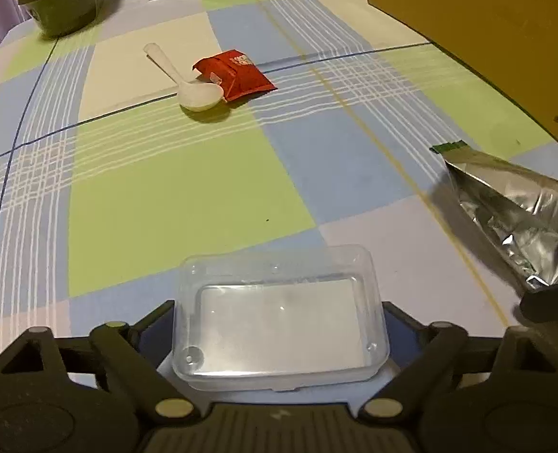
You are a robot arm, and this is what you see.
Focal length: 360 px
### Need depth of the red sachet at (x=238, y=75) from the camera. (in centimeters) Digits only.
26.9

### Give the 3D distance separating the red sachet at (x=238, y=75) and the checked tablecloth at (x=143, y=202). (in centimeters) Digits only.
13.0

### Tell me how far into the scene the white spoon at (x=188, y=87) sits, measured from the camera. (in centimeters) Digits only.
28.0

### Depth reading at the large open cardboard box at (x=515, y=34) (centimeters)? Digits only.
22.6

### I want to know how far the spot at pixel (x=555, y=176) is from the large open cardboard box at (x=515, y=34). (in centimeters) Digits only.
12.9

